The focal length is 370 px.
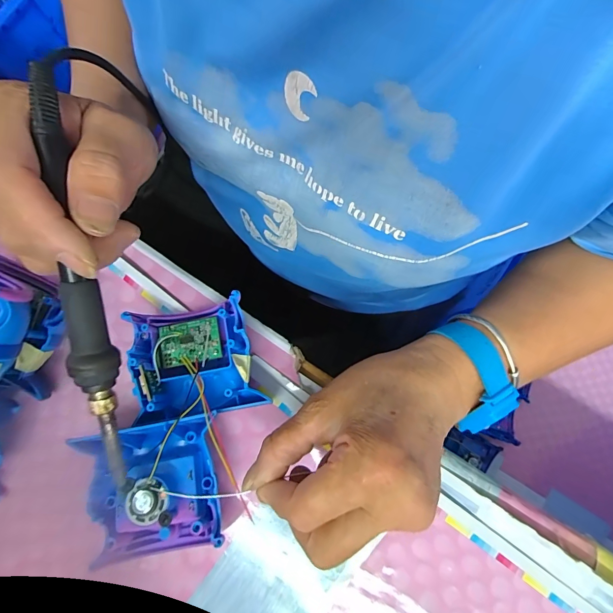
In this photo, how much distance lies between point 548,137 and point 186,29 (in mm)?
186

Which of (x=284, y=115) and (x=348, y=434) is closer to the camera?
(x=348, y=434)

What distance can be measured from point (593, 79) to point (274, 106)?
143 mm

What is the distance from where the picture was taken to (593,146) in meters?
0.14

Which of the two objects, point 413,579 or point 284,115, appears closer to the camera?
point 284,115

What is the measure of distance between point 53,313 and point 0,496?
13.5 centimetres

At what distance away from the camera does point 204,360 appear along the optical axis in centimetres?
25.9

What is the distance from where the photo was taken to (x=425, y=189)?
18.3 cm

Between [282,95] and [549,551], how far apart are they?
32.9 cm

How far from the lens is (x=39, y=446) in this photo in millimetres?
269

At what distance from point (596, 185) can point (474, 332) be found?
0.11 meters

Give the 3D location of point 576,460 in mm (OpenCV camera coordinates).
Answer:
(431, 247, 587)

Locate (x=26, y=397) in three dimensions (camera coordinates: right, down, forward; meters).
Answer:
(-0.203, 0.066, 0.267)

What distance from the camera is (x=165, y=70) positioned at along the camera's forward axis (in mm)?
223

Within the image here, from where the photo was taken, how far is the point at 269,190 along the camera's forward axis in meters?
0.25

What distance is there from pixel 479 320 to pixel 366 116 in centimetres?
14.9

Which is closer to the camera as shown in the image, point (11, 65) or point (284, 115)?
point (284, 115)

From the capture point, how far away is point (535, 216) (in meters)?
0.18

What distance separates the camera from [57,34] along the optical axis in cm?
52.0

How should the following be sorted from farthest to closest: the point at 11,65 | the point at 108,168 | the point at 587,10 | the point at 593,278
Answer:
the point at 11,65, the point at 593,278, the point at 108,168, the point at 587,10

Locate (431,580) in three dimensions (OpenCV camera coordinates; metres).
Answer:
(0.084, 0.186, 0.248)

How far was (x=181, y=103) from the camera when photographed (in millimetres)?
233

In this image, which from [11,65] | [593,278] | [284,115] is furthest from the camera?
[11,65]
